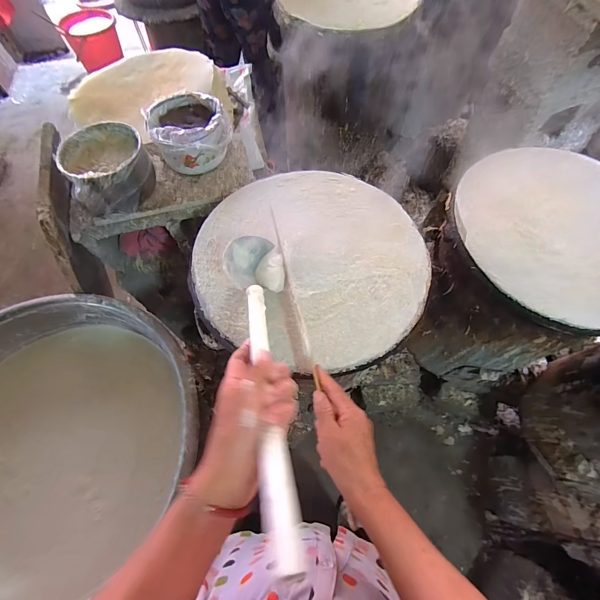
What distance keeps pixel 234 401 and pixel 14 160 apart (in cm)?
238.0

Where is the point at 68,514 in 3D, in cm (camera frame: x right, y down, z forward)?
(-40.9, 37.9, 55.9)

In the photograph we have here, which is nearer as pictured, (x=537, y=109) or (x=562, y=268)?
(x=562, y=268)

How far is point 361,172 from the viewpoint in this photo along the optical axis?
3.639 feet

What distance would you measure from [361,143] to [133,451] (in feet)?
3.45

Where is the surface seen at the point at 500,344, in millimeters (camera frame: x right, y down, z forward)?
(399, 89, 630)

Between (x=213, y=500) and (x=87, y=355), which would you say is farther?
(x=87, y=355)

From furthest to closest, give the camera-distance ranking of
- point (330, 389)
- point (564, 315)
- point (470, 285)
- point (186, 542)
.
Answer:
point (470, 285) → point (564, 315) → point (330, 389) → point (186, 542)

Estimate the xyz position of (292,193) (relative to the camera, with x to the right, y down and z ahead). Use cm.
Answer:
(-1.3, -19.3, 57.4)

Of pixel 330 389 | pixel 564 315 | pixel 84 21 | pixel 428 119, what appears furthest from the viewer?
pixel 84 21

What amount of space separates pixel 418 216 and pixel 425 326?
80.5cm

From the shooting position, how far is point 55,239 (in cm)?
54.1

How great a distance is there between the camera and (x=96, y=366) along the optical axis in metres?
0.69

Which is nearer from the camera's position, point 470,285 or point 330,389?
point 330,389

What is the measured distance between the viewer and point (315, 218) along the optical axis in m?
0.54

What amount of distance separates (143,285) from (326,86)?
29.79 inches

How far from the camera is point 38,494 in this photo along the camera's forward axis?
1.865ft

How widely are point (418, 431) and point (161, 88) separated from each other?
131.3 cm

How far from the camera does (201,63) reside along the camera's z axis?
0.84 metres

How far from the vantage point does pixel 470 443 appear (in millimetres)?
1159

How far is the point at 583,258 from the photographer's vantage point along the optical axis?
1.676 ft

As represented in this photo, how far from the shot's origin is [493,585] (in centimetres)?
93.7

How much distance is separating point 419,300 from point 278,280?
221 millimetres
